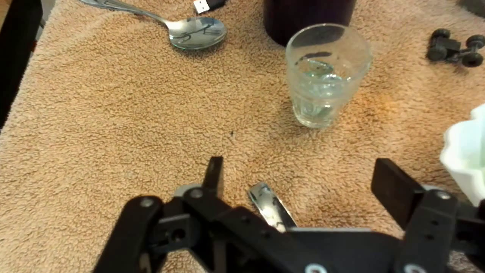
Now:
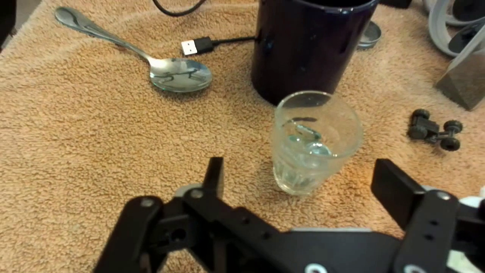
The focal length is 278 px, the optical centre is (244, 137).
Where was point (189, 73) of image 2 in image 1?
[204, 29]
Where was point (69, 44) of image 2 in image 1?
[94, 21]
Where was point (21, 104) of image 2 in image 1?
[66, 80]
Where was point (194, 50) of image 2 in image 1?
[207, 8]
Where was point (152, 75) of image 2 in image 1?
[171, 37]
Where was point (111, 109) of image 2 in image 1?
[141, 74]
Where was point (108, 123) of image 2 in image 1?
[140, 86]
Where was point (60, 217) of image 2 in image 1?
[116, 167]
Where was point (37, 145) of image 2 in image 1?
[86, 112]
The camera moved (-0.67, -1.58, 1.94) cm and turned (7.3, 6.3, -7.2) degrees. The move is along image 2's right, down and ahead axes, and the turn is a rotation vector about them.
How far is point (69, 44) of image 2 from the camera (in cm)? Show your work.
In image 1: (94, 21)
Lens distortion: small
Corrected for the turn = (94, 21) rotated by (-7.3, -6.3, 7.2) degrees = (75, 35)
Disparity in y = 35 - 44 = -9 px, too small to triangulate
Estimated depth: about 26.3 cm
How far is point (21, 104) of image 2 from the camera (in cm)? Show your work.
In image 1: (66, 80)
Lens distortion: small
Corrected for the turn = (66, 80) rotated by (-7.3, -6.3, 7.2) degrees = (32, 88)
Disparity in y = 88 - 104 = -16 px
Pixels from centre = 88 - 137 = -49 px
Depth = (focal length * move down - pixels from centre * move ahead) / disparity = (278 * (-1.58) - (-49) * 1.94) / (-16) = (-439.24 - (-95.06)) / (-16) = -344.18 / (-16) = 21.5 cm
